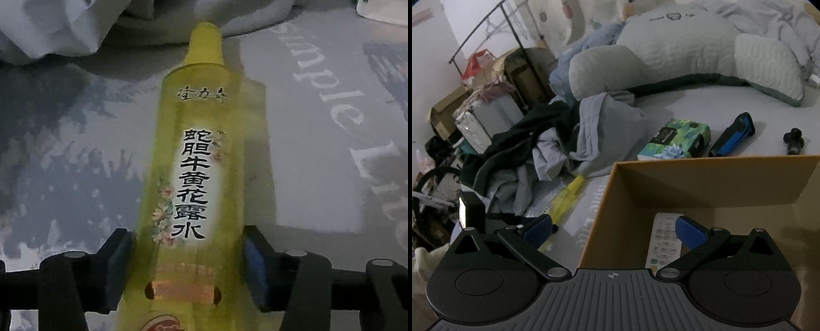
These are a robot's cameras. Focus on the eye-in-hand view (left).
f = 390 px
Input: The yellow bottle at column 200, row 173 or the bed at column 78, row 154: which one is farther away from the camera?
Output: the bed
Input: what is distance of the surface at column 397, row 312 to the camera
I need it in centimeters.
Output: roughly 7.1 centimeters
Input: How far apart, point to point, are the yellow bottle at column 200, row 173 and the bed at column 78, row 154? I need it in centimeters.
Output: roughly 7.2 centimeters
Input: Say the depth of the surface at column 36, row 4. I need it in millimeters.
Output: roughly 154 millimeters
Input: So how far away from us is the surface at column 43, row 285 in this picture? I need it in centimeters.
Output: roughly 8.4 centimeters
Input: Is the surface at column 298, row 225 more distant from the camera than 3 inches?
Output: yes
